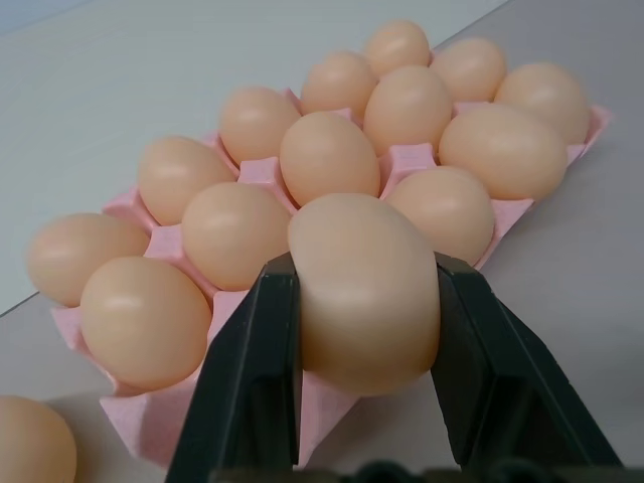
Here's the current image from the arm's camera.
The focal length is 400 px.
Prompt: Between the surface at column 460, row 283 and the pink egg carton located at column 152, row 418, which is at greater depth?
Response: That's the pink egg carton located at column 152, row 418.

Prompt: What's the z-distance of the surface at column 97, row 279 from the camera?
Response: 4.8 in or so.

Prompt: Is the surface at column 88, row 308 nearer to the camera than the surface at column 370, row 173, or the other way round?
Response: Should be the surface at column 88, row 308.

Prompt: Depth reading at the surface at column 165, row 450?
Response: Estimated at 4.4 in.

